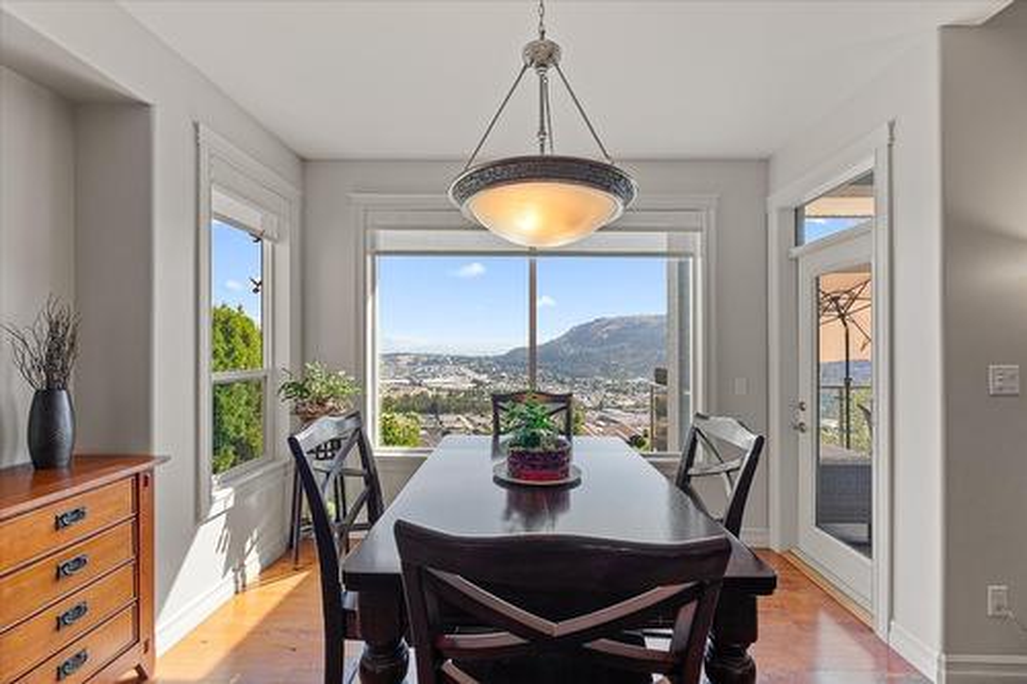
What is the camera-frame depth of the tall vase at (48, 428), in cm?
201.8
